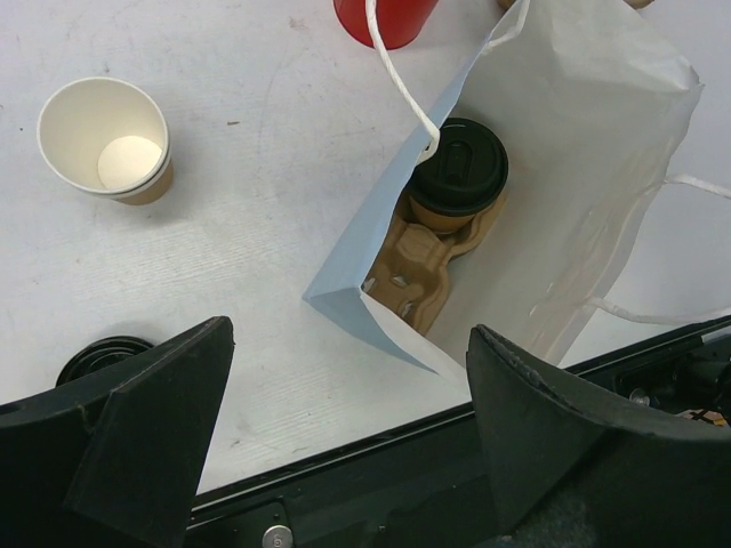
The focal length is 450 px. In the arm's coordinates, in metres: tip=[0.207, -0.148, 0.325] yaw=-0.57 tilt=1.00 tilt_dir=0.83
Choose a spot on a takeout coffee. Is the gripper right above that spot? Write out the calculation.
Takeout coffee: pixel (459, 169)
Spot straight below the gripper: (281, 323)
Offset right in the image ≈ 0.131 m
Offset up in the image ≈ 0.127 m
Image right, in the arm's axes = (cos(yaw), sin(yaw)) = (cos(-0.57), sin(-0.57)) = (0.842, -0.540)
Image up, in the arm's axes = (-sin(yaw), cos(yaw)) = (0.540, 0.842)
Move = offset right × image right + offset up × image up = 0.131 × (0.842, -0.540) + 0.127 × (0.540, 0.842) = (0.179, 0.036) m
New position = tip + move = (0.207, -0.148) + (0.179, 0.036) = (0.386, -0.112) m
Length of the move = √(0.179² + 0.036²) = 0.183 m
Lined up (within 0.02 m)? 0.183 ≥ 0.02, so no
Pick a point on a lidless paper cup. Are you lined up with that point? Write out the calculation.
Lidless paper cup: pixel (105, 139)
Spot straight below the gripper: (281, 323)
Offset right in the image ≈ -0.162 m
Offset up in the image ≈ 0.161 m
Image right, in the arm's axes = (cos(yaw), sin(yaw)) = (cos(-0.57), sin(-0.57)) = (0.842, -0.540)
Image up, in the arm's axes = (-sin(yaw), cos(yaw)) = (0.540, 0.842)
Move = offset right × image right + offset up × image up = -0.162 × (0.842, -0.540) + 0.161 × (0.540, 0.842) = (-0.049, 0.223) m
New position = tip + move = (0.207, -0.148) + (-0.049, 0.223) = (0.158, 0.075) m
Length of the move = √((-0.049)² + 0.223²) = 0.228 m
Lined up (within 0.02 m)? 0.228 ≥ 0.02, so no
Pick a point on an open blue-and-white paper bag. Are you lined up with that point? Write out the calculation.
Open blue-and-white paper bag: pixel (571, 171)
Spot straight below the gripper: (281, 323)
Offset right in the image ≈ 0.202 m
Offset up in the image ≈ 0.116 m
Image right, in the arm's axes = (cos(yaw), sin(yaw)) = (cos(-0.57), sin(-0.57)) = (0.842, -0.540)
Image up, in the arm's axes = (-sin(yaw), cos(yaw)) = (0.540, 0.842)
Move = offset right × image right + offset up × image up = 0.202 × (0.842, -0.540) + 0.116 × (0.540, 0.842) = (0.233, -0.011) m
New position = tip + move = (0.207, -0.148) + (0.233, -0.011) = (0.440, -0.159) m
Length of the move = √(0.233² + (-0.011)²) = 0.233 m
Lined up (within 0.02 m)? 0.233 ≥ 0.02, so no
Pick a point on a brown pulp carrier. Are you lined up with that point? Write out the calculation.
Brown pulp carrier: pixel (420, 260)
Spot straight below the gripper: (281, 323)
Offset right in the image ≈ 0.127 m
Offset up in the image ≈ 0.061 m
Image right, in the arm's axes = (cos(yaw), sin(yaw)) = (cos(-0.57), sin(-0.57)) = (0.842, -0.540)
Image up, in the arm's axes = (-sin(yaw), cos(yaw)) = (0.540, 0.842)
Move = offset right × image right + offset up × image up = 0.127 × (0.842, -0.540) + 0.061 × (0.540, 0.842) = (0.140, -0.017) m
New position = tip + move = (0.207, -0.148) + (0.140, -0.017) = (0.347, -0.165) m
Length of the move = √(0.140² + (-0.017)²) = 0.141 m
Lined up (within 0.02 m)? 0.141 ≥ 0.02, so no
